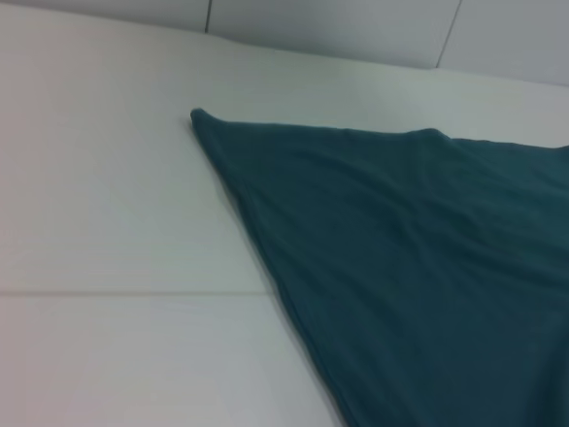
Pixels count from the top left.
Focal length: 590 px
which one is more distant point (492,60) or point (485,234)
Reply in plain English.

Point (492,60).

which one is more distant point (567,96) or point (423,225)
Reply in plain English.

Point (567,96).

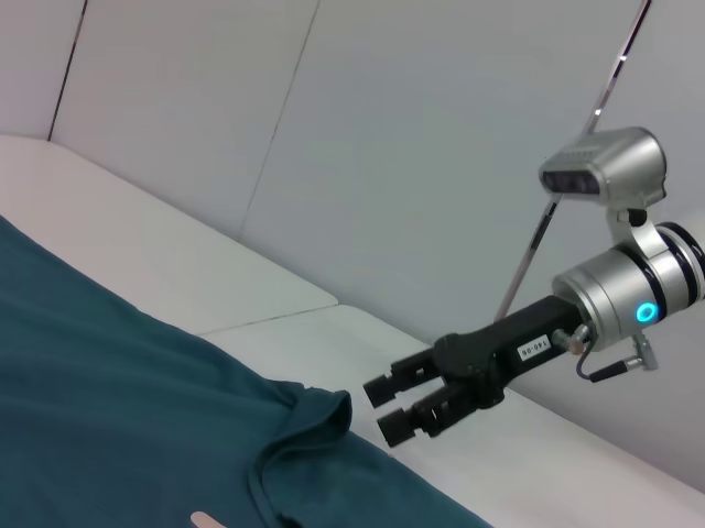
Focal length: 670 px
which one is more distant the bunched cloth located at (308,413) or point (293,249)
Reply in plain English.

Point (293,249).

which one is more distant point (359,392) or the grey wall located at (387,165)
Reply in plain English.

The grey wall located at (387,165).

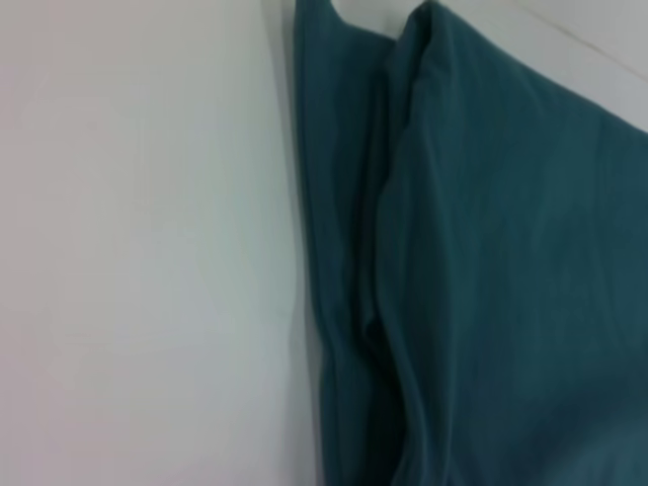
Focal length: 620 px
which one is more distant point (238,435) or point (596,298)
Reply in plain English.

Point (596,298).

which one is more distant the shirt located at (486,274) or point (18,405)
Reply in plain English.

The shirt located at (486,274).

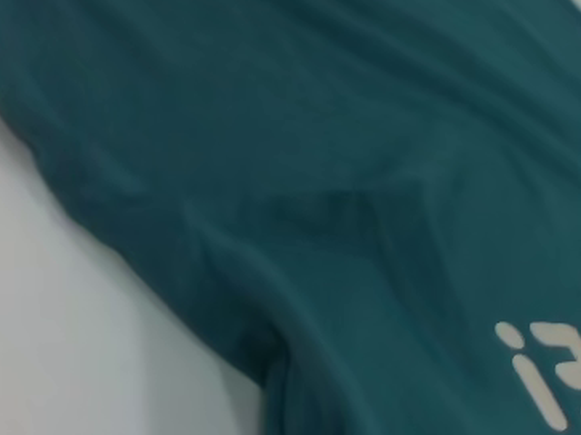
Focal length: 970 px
which one is more distant the shirt located at (420,202) or point (500,56)
Reply in plain English.

Point (500,56).

which one is more distant point (12,387) or point (72,115)
Reply in plain English.

Point (72,115).

